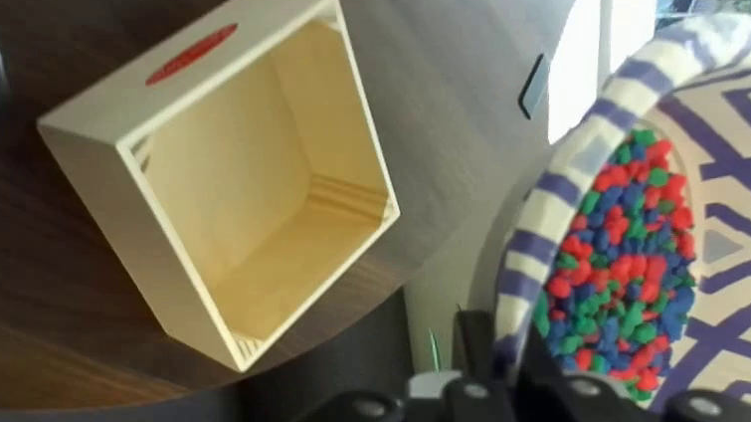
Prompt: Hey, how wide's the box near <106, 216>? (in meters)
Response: I'd say 0.142 m.

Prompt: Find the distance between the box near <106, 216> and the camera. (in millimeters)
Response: About 324 mm.

